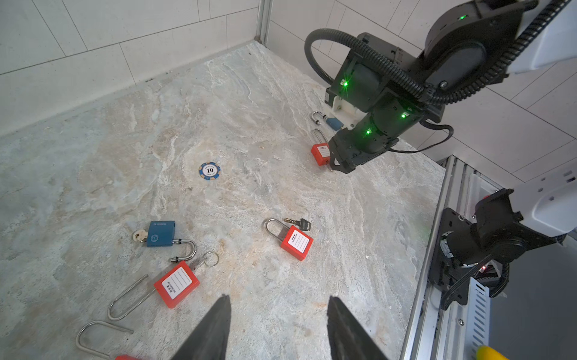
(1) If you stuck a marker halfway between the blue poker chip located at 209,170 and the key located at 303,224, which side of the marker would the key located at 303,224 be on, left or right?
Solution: right
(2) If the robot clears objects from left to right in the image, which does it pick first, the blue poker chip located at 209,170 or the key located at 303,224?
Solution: the blue poker chip
